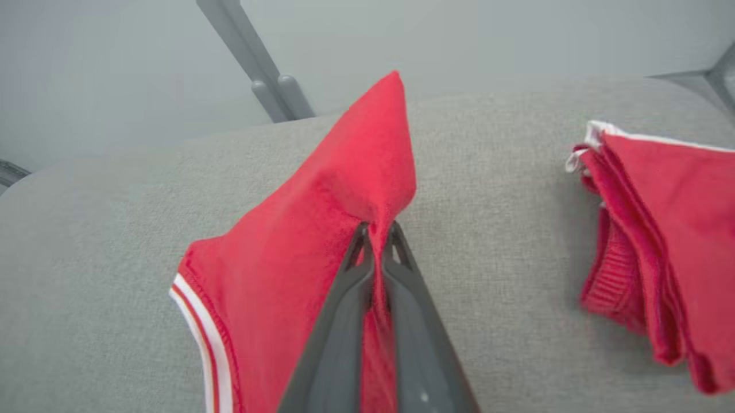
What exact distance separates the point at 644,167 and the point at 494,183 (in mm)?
95

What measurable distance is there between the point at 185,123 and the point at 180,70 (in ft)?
0.59

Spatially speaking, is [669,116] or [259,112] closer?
[669,116]

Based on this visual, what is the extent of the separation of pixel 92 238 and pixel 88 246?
10mm

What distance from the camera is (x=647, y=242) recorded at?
0.14 meters

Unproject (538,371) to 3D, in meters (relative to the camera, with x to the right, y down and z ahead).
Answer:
(0.106, 0.102, 0.171)

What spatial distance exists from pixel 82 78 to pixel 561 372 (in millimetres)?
1011

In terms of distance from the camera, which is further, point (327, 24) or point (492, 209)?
point (327, 24)

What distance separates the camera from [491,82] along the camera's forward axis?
61.5cm

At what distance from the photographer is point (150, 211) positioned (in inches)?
12.16

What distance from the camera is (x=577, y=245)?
20.0cm

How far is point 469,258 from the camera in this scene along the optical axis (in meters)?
0.21

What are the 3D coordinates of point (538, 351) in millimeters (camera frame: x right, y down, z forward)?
(108, 91, 175)

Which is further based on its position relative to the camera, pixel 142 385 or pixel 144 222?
pixel 144 222

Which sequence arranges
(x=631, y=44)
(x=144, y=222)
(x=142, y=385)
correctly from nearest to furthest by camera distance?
1. (x=142, y=385)
2. (x=144, y=222)
3. (x=631, y=44)

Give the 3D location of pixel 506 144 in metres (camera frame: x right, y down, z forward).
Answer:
(0.127, -0.056, 0.256)

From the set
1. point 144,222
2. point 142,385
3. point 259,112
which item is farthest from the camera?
point 259,112

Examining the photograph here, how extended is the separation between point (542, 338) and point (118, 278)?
0.37 meters

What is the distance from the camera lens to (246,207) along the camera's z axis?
27.8 centimetres

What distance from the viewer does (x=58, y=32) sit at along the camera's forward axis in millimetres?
539

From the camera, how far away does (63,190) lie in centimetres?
38.3

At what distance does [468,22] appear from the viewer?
0.51m

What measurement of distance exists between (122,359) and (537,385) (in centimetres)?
31.7
